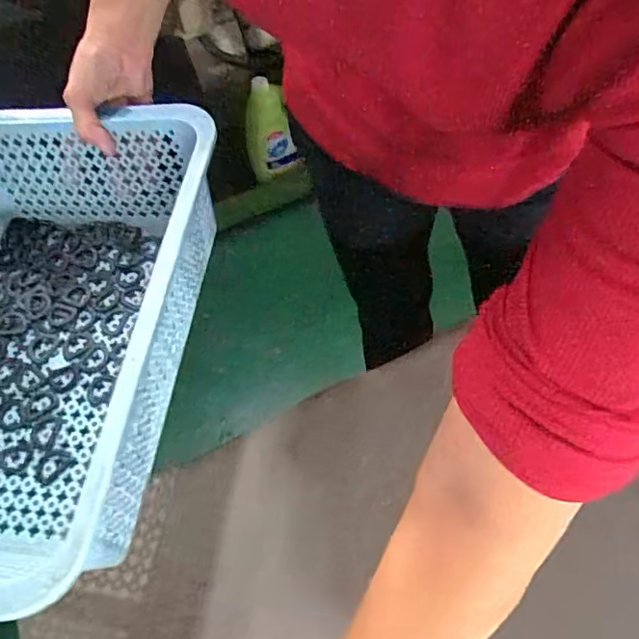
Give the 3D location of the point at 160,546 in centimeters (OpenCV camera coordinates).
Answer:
(-13.4, 19.1, 47.0)

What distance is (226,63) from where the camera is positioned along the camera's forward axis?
157.1cm

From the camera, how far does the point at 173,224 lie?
41.2 centimetres

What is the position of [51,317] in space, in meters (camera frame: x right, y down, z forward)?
(-0.255, -0.002, 0.532)

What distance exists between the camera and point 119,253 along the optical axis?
0.561 metres

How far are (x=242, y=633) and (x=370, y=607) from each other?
16.5 centimetres

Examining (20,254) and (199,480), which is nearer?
(199,480)

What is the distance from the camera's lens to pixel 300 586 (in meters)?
0.455

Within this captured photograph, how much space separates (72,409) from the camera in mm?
480

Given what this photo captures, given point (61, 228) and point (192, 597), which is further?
point (61, 228)

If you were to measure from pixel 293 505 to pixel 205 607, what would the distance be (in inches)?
4.15

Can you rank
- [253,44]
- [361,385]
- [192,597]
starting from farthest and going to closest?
[253,44]
[361,385]
[192,597]

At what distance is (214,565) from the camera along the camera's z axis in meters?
0.462

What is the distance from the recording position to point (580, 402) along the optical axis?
0.199 meters

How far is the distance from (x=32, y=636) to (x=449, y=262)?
58.9cm

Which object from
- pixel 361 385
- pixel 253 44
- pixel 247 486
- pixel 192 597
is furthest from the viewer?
pixel 253 44

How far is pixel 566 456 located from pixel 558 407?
0.020 metres

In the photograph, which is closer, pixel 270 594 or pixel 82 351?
pixel 270 594

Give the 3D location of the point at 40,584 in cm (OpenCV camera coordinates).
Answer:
(-14.8, 14.1, 29.7)

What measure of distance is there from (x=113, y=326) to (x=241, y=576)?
0.249 m

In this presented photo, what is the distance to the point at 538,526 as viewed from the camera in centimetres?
24.8

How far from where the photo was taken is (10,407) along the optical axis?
49.0 cm

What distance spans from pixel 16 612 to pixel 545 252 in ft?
1.012
